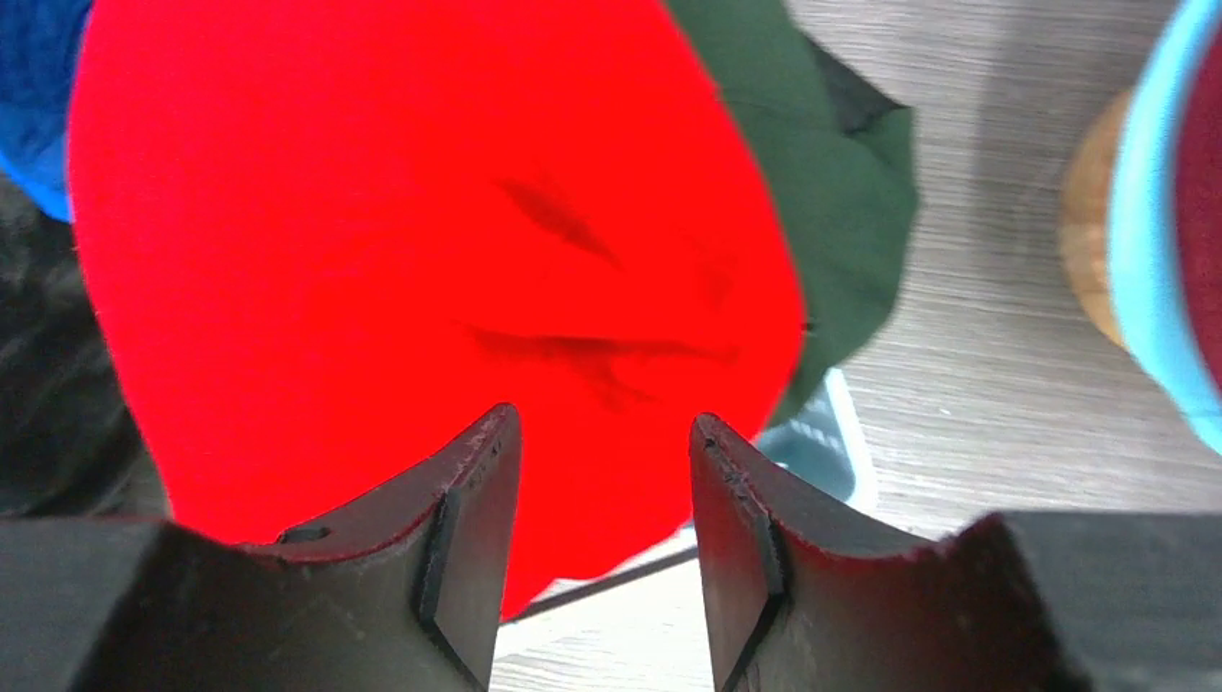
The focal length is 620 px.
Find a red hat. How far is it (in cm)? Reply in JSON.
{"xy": [421, 202], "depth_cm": 17.5}
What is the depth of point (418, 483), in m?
0.096
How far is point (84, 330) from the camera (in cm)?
25.7
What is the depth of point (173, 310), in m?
0.176
